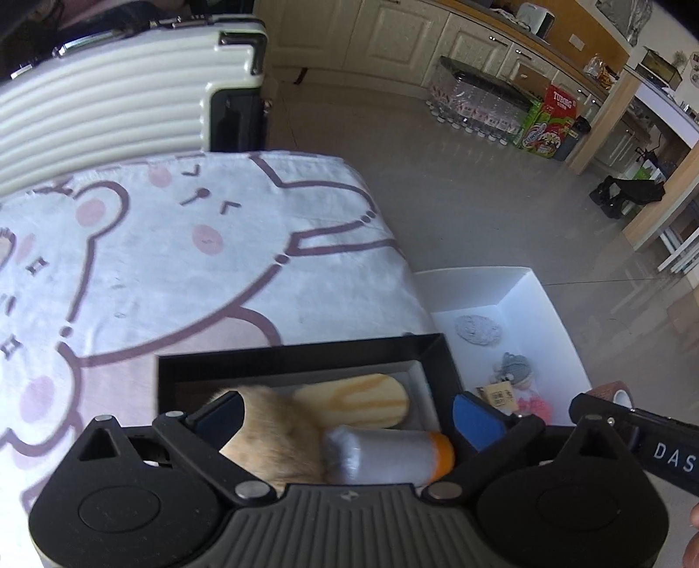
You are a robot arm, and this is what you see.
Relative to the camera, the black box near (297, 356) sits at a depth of 21.3 centimeters.
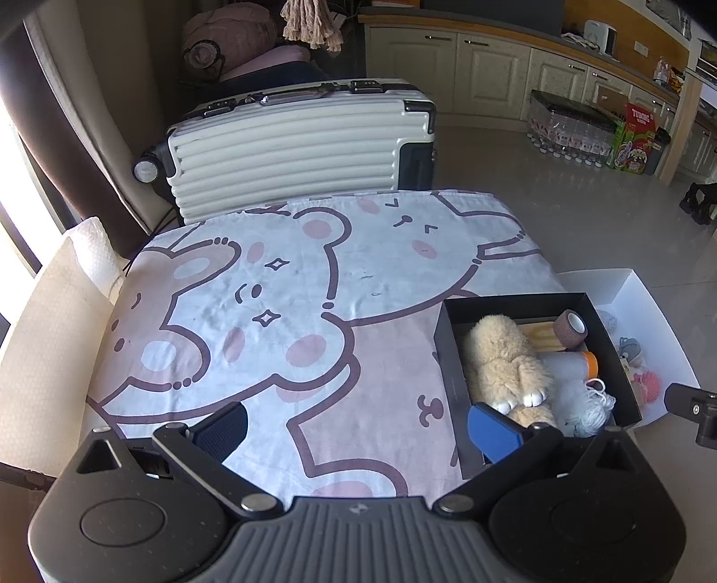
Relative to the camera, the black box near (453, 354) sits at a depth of 31.8 centimeters.
